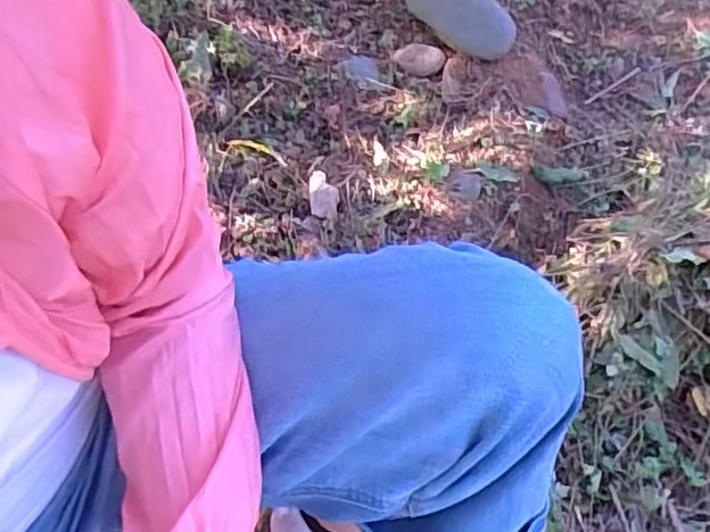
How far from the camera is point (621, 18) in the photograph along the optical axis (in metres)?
1.232

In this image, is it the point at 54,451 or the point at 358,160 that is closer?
the point at 54,451

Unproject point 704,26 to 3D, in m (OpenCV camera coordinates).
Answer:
(0.658, -0.451, 1.220)

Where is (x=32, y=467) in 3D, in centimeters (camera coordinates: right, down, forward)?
(-20.3, 12.7, 40.9)

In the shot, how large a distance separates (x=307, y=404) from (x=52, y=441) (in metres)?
0.169

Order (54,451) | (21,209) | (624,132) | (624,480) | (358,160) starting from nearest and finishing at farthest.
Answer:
(21,209), (54,451), (624,480), (358,160), (624,132)

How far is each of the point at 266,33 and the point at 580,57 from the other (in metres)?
0.575

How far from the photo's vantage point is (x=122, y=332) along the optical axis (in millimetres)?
380

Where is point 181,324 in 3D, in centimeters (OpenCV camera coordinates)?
(-10.2, 3.5, 38.3)

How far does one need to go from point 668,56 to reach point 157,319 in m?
1.167

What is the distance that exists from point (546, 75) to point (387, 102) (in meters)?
0.306

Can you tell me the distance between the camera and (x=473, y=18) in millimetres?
1076

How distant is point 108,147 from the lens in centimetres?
23.6

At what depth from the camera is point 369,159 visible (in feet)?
3.341

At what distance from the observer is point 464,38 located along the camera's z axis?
110.1cm

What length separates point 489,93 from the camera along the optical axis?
3.420 ft

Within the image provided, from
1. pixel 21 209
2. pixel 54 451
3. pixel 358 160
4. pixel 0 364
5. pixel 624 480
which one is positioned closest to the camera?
pixel 21 209

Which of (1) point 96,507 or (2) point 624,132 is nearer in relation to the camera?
(1) point 96,507

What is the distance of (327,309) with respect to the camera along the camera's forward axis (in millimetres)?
397

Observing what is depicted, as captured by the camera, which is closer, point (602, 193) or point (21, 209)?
point (21, 209)

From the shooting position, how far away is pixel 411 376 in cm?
35.9

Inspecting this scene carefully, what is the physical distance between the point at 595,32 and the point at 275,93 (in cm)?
62.5

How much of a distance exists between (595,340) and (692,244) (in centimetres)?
19.0
